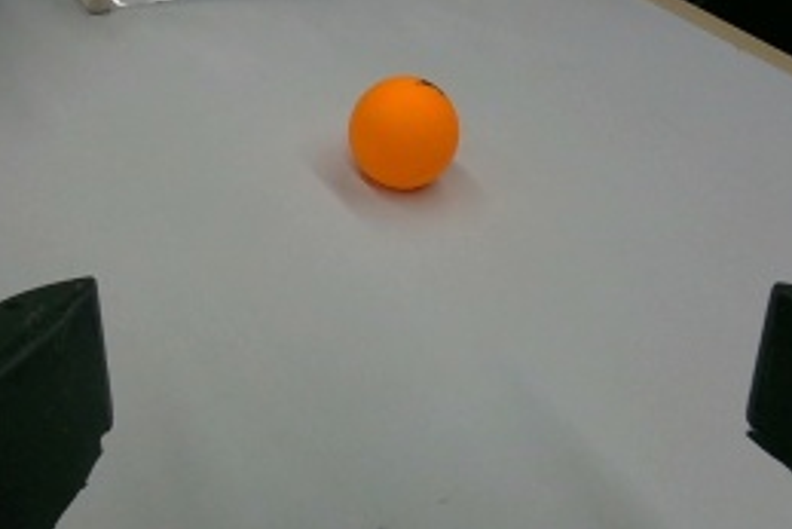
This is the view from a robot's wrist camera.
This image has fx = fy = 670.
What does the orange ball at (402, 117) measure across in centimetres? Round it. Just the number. 4
